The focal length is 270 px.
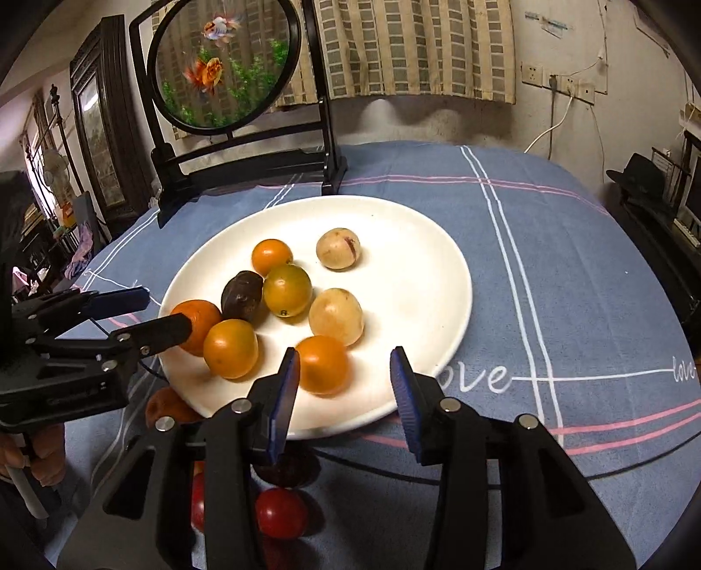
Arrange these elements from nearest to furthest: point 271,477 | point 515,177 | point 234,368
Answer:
point 271,477 → point 234,368 → point 515,177

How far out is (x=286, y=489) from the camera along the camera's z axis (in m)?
0.11

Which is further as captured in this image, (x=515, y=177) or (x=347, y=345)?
(x=515, y=177)

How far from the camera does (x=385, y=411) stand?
11.9cm

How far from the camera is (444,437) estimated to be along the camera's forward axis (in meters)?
0.07

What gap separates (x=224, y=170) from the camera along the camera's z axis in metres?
0.42

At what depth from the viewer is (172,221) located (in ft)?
1.35

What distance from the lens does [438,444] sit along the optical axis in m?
0.07

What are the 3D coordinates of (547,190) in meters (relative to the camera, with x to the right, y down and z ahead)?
(0.289, -0.139, 0.290)

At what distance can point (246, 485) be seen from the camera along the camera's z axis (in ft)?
0.16

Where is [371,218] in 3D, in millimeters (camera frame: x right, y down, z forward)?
(25, -70, 270)

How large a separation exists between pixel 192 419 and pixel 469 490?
15.2cm

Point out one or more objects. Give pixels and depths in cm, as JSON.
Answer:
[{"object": "small orange", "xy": [322, 364], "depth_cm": 13.8}]

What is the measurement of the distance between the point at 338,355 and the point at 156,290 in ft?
0.84

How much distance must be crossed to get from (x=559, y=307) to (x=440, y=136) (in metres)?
0.91

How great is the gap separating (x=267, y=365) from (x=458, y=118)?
1000 millimetres

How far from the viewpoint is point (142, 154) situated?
107.4 centimetres

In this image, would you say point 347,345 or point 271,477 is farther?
point 347,345
